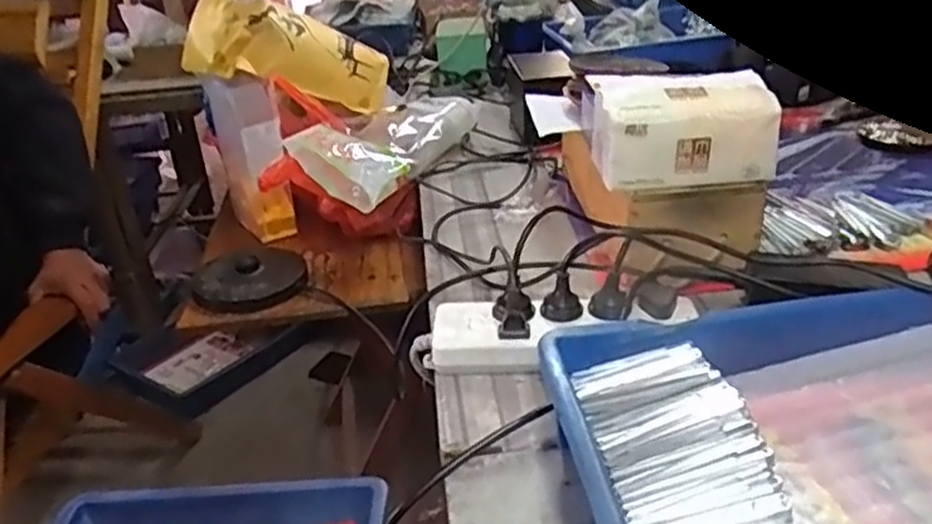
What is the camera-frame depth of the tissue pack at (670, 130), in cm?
72.3
